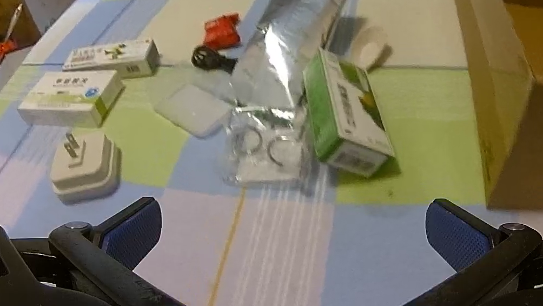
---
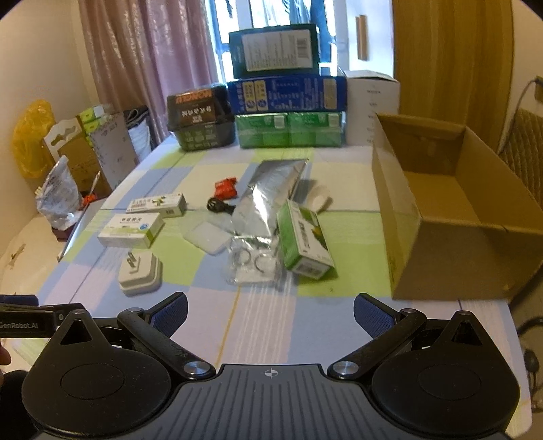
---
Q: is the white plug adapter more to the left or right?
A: left
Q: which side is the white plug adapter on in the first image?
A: left
